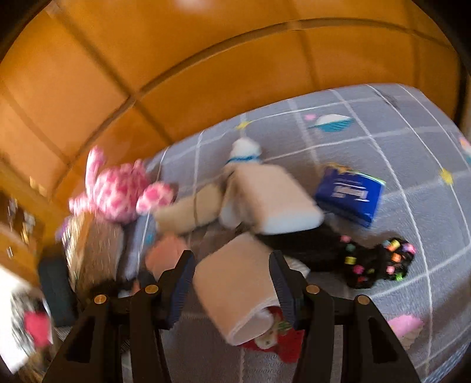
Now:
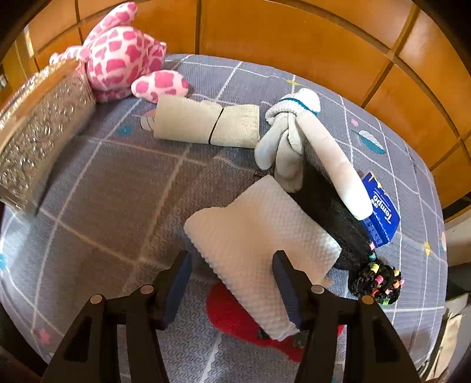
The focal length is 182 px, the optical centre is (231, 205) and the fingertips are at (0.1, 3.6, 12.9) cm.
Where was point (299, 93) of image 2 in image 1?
[234, 150]
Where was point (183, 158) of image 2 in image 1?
[188, 244]
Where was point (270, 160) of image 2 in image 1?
[237, 217]
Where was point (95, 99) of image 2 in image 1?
[119, 226]
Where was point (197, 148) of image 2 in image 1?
[195, 232]
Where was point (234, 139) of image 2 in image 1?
[211, 215]
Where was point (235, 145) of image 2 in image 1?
[213, 218]
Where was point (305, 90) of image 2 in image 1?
[237, 144]
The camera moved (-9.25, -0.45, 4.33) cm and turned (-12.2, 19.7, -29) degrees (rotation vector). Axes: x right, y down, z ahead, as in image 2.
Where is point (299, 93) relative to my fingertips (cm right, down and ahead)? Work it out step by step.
Same point in image 1: (234, 150)
Lens distortion: too large to triangulate
Estimated depth ~ 15.4 cm
Right of the camera ~ 7.1 cm
Down from the camera ~ -11.7 cm
From the fingertips = (right, down, depth) - fingertips = (7.1, -11.7, 15.4) - (0.1, 3.6, 12.9) = (7.0, -15.3, 2.5) cm
Would closing now pinch that exact spot? no
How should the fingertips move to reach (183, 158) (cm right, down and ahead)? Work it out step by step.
Same point in image 1: (188, 244)
Lens distortion: small
Without the rotation = (188, 244) rotated by (12.2, -19.7, 29) degrees = (110, 162)
Disparity in x = 110 - 183 = -73 px
Pixels from centre = 110 - 231 = -121 px
Depth = (focal length * move right - pixels from centre * move ahead) / disparity = (182 * (-9.25) - (-121) * 4.33) / (-73) = (-1683.5 - (-523.93)) / (-73) = -1159.57 / (-73) = 15.9 cm
Right of the camera ~ -4.4 cm
Down from the camera ~ -4.3 cm
From the fingertips = (right, down, depth) - fingertips = (-4.4, -4.3, 15.9) - (0.1, 3.6, 12.9) = (-4.5, -7.9, 3.0) cm
Would closing now pinch that exact spot? no
